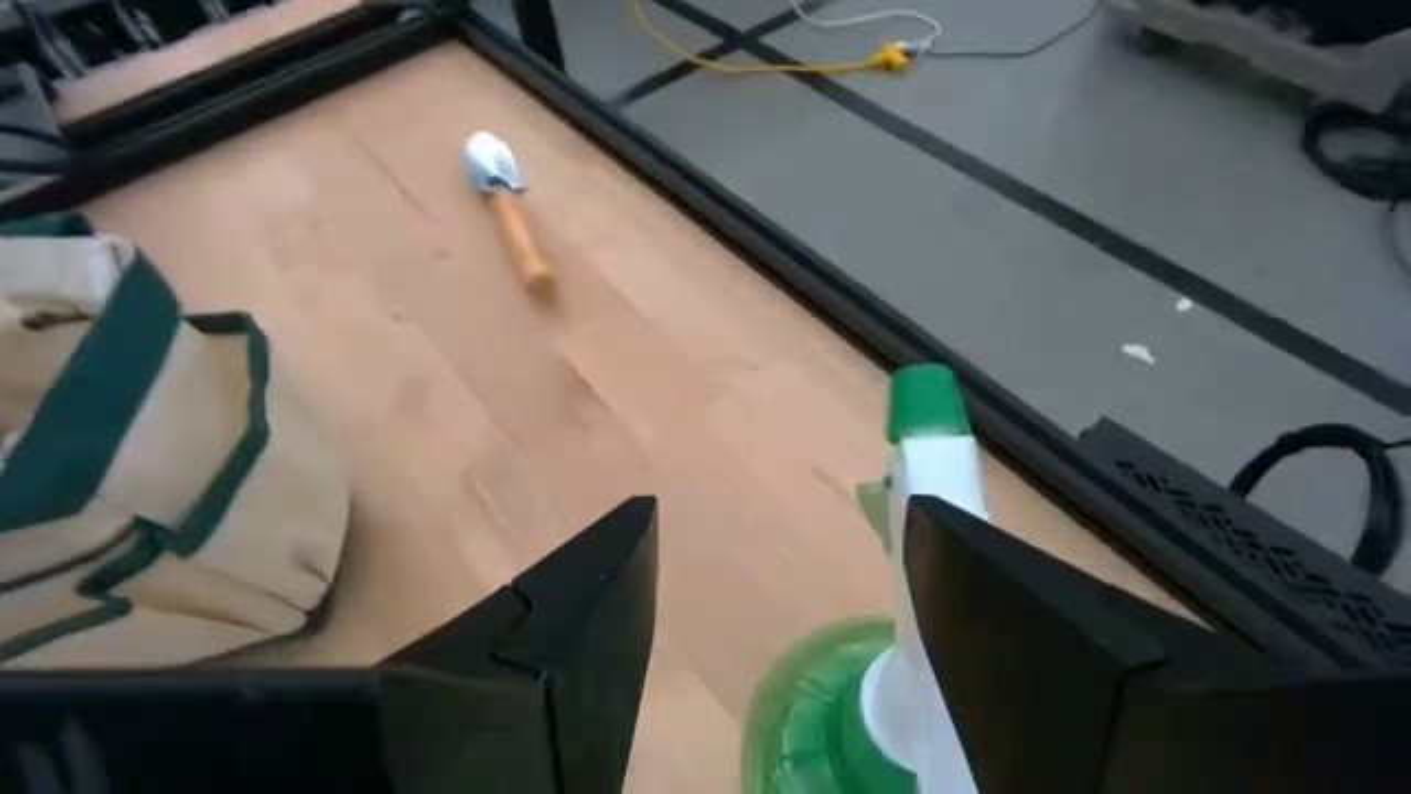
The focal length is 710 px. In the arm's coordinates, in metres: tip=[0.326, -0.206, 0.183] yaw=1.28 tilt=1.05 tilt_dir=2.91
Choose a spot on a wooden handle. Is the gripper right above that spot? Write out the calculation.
Wooden handle: at (536, 276)
Where the gripper would land: (793, 723)
Gap right in the picture ≈ -0.120 m
Gap up in the picture ≈ 0.236 m
Picture right, in the arm's axes = (cos(yaw), sin(yaw)) = (cos(1.28), sin(1.28)) = (0.287, 0.958)
Picture up, in the arm's axes = (-sin(yaw), cos(yaw)) = (-0.958, 0.287)
Move = gap right × picture right + gap up × picture up = -0.120 × (0.287, 0.958) + 0.236 × (-0.958, 0.287) = (-0.261, -0.047) m
New position = tip + move = (0.326, -0.206) + (-0.261, -0.047) = (0.065, -0.253) m
Distance to move = √((-0.261)² + (-0.047)²) = 0.265 m
Lined up (within 0.02 m)? 0.265 ≥ 0.02, so no
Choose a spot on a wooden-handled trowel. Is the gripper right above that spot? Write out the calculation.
Wooden-handled trowel: at (497, 179)
Where the gripper would land: (793, 723)
Gap right in the picture ≈ -0.162 m
Gap up in the picture ≈ 0.336 m
Picture right, in the arm's axes = (cos(yaw), sin(yaw)) = (cos(1.28), sin(1.28)) = (0.287, 0.958)
Picture up, in the arm's axes = (-sin(yaw), cos(yaw)) = (-0.958, 0.287)
Move = gap right × picture right + gap up × picture up = -0.162 × (0.287, 0.958) + 0.336 × (-0.958, 0.287) = (-0.368, -0.059) m
New position = tip + move = (0.326, -0.206) + (-0.368, -0.059) = (-0.042, -0.265) m
Distance to move = √((-0.368)² + (-0.059)²) = 0.373 m
Lined up (within 0.02 m)? 0.373 ≥ 0.02, so no
